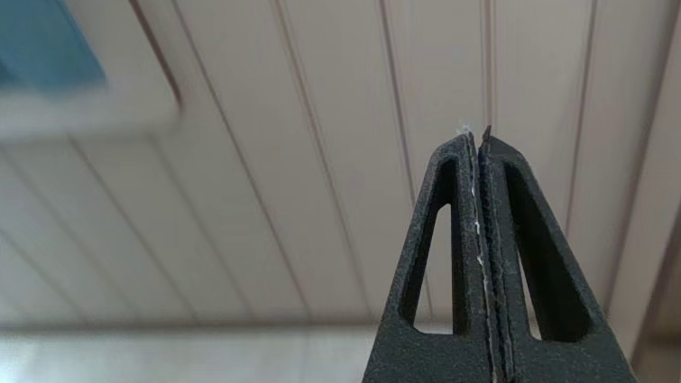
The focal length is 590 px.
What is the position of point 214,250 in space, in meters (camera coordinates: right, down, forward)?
(-0.206, 0.100, 1.033)

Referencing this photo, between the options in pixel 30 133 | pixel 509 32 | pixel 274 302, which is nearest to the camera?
pixel 509 32

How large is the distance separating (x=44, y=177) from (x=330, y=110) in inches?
18.13

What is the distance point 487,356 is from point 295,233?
90.4cm

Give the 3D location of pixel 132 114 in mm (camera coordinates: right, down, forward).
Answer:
(-265, -100, 807)

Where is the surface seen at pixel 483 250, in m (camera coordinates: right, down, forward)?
(0.023, 0.009, 0.092)

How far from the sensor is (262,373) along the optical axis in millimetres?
1124

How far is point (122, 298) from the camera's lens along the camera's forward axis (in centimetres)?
117.4

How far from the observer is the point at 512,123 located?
751 mm

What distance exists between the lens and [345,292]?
1.083m

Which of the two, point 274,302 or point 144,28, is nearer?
point 144,28

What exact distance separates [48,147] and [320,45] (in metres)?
0.442

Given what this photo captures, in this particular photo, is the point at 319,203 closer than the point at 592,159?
No

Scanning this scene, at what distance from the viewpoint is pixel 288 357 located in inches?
44.71

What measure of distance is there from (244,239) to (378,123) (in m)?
0.342

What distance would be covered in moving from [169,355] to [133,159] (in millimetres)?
475

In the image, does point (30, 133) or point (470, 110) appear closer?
point (470, 110)

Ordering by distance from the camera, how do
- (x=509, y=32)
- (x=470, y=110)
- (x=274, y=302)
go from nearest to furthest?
(x=509, y=32), (x=470, y=110), (x=274, y=302)

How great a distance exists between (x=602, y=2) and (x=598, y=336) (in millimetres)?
635

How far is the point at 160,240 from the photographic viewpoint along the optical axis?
1.023 m

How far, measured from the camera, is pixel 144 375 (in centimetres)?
117.9

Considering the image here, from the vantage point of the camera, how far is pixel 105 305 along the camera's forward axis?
1.197 metres

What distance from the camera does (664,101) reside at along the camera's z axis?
63.2 cm
